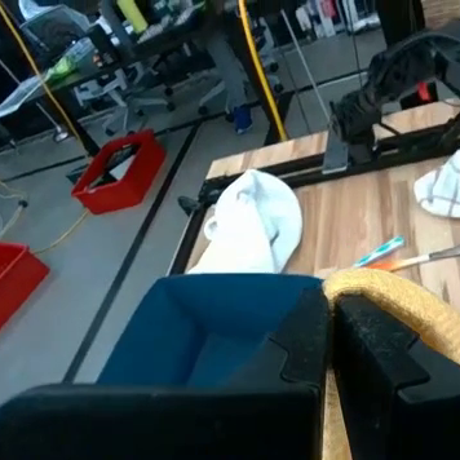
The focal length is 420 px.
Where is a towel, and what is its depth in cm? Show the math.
Position in the image: (253, 228)
Edges: (212, 217), (296, 246)
Size in the image = √((296 - 212)² + (246 - 217)²) = 89 px
True size ≈ 16.0 cm
Distance from the camera = focal length · true size / size in the image = 420 · 16.0 / 89 = 75.5 cm
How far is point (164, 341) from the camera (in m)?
0.608
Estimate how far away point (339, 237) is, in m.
0.719
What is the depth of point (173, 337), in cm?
62.1
